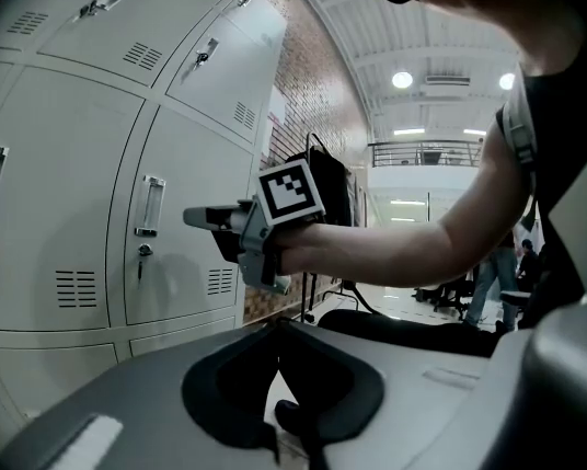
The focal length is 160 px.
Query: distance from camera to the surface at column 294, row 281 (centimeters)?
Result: approximately 150.5cm
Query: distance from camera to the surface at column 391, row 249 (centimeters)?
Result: approximately 17.8cm
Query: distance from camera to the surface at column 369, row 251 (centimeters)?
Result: approximately 18.1cm
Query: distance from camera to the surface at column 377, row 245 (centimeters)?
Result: approximately 18.2cm
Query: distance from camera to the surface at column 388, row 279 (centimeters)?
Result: approximately 18.3cm
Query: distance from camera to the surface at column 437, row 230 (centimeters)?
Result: approximately 16.6cm
